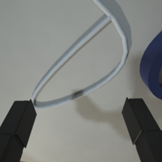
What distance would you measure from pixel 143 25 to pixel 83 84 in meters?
0.100

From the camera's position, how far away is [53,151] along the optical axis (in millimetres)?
275

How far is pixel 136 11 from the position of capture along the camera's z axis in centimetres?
12.2

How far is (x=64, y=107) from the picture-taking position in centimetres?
19.6

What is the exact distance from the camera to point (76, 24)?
128 millimetres

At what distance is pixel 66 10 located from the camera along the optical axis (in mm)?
121

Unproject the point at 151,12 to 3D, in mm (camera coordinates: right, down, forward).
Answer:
(72, -69, 122)

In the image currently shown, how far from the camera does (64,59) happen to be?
5.68 inches

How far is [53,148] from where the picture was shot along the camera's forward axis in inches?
10.53

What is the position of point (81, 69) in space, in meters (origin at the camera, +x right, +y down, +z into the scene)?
(0.001, -0.015, 0.157)

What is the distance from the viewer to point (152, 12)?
122 mm

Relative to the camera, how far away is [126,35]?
5.30 inches

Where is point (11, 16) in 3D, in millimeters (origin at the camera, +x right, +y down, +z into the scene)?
(-70, -65, 124)
